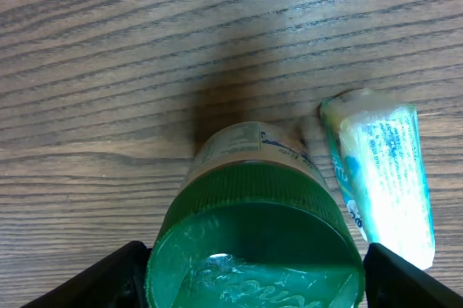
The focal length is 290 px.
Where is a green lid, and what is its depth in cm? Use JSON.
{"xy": [255, 254], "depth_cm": 7.7}
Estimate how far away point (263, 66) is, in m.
0.141
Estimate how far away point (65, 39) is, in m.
0.138
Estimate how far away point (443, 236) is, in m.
0.176
